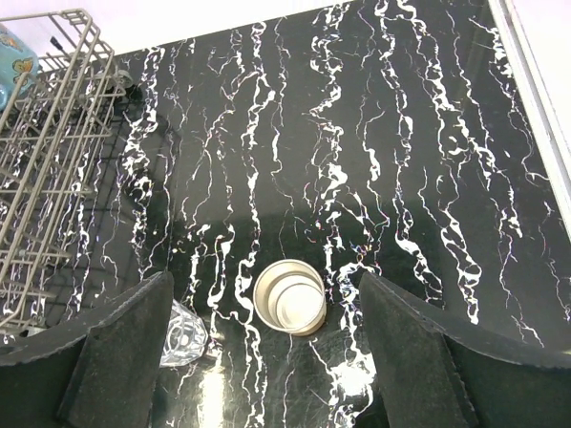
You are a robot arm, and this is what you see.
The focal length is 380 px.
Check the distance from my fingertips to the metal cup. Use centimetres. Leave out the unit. 33.7
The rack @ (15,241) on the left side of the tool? yes
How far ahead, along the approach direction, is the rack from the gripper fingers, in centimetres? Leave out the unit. 20.5
